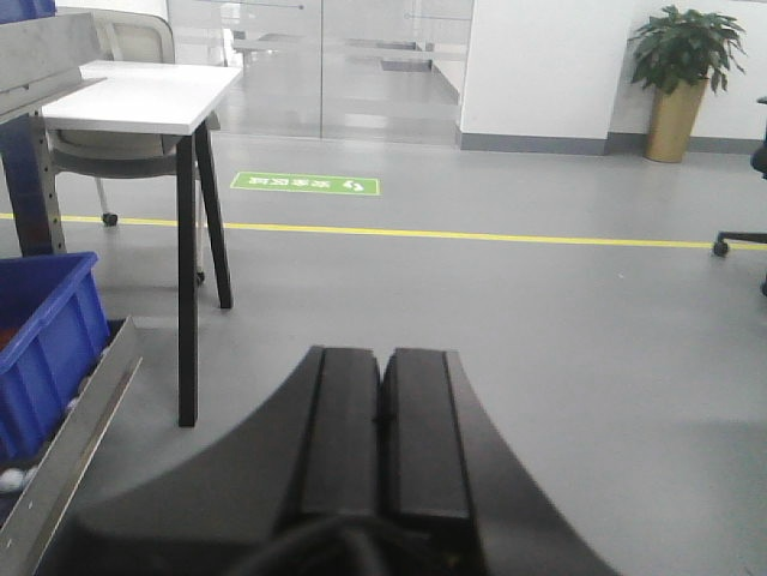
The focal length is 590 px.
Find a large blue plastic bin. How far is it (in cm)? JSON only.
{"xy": [32, 372], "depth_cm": 88.3}
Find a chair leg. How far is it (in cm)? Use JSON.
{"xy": [110, 219], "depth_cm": 249.1}
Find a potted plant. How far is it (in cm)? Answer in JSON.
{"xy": [686, 51], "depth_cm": 356.9}
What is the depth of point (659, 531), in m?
1.222
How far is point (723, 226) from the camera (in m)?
2.848
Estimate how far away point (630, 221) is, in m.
2.843
